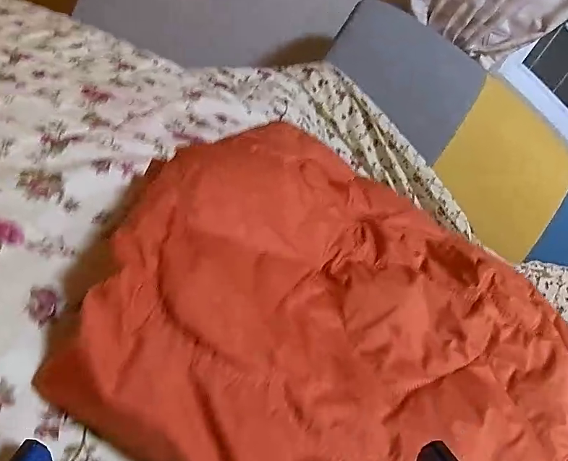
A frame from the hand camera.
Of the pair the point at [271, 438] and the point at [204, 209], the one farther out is the point at [204, 209].
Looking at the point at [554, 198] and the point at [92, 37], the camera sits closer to the point at [92, 37].
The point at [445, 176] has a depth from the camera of 1117mm.
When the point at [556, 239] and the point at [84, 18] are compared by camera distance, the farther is the point at [84, 18].
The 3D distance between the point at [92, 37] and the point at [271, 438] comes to 525mm.
